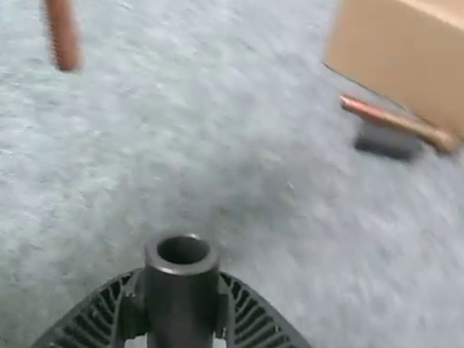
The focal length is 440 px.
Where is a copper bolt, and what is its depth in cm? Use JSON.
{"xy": [446, 143], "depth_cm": 26.5}
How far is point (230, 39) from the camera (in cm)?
33.3
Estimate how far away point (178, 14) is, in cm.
34.8
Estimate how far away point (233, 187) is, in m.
0.265
